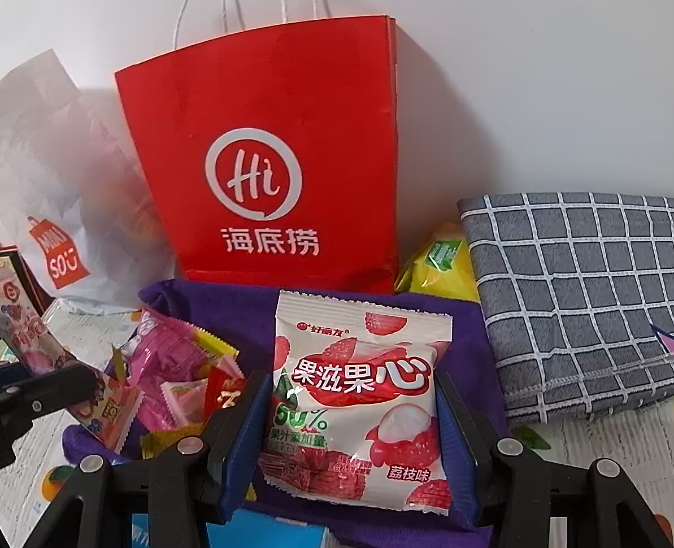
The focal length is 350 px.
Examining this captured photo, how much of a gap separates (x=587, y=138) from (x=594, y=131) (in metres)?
0.012

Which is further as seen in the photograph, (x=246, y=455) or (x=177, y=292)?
(x=177, y=292)

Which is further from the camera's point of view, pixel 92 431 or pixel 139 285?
pixel 139 285

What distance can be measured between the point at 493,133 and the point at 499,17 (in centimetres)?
12.4

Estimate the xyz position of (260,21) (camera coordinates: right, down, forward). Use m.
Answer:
(-0.076, -0.244, 0.266)

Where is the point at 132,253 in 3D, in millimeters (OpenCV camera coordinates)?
(-224, -24, 334)

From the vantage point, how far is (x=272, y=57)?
20.4cm

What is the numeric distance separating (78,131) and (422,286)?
1.258 feet

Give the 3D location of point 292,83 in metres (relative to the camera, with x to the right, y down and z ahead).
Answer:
(-0.032, -0.132, 0.216)

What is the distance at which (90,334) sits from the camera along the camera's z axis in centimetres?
35.6

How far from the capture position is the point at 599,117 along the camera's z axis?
267 millimetres

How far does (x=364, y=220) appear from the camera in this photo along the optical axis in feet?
0.919

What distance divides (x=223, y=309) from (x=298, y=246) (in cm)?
11.4

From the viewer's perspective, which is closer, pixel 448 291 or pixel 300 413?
pixel 300 413

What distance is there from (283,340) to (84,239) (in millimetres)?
306

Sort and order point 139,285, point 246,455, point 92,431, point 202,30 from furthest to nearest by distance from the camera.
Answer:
point 139,285, point 202,30, point 92,431, point 246,455

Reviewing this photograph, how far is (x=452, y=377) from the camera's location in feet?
0.855

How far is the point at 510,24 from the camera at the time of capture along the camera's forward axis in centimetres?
23.4

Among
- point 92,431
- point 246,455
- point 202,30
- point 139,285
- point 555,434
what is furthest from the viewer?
point 139,285

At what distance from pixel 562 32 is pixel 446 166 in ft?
0.658

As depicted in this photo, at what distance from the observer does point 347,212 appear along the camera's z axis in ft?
0.908

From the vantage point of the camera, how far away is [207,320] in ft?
1.157

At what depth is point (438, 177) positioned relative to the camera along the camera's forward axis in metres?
0.354
